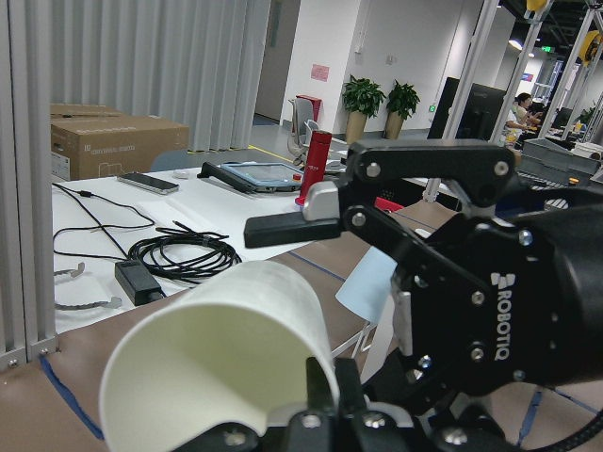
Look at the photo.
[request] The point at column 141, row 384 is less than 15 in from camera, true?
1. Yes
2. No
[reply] 1. Yes
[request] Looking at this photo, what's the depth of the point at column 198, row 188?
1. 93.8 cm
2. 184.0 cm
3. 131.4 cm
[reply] 3. 131.4 cm
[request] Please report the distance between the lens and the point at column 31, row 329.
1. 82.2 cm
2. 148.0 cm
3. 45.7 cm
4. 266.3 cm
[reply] 3. 45.7 cm
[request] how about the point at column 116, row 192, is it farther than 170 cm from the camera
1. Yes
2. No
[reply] 2. No
